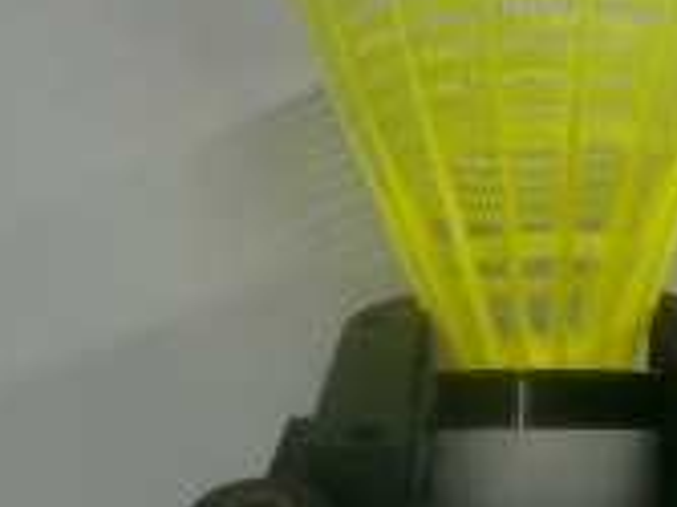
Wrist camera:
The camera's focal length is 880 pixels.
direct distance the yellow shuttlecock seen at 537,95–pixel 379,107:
1.7 cm.
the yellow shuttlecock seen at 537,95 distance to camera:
8.8 cm.
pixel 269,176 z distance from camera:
13.2 cm.
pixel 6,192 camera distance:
12.6 cm.
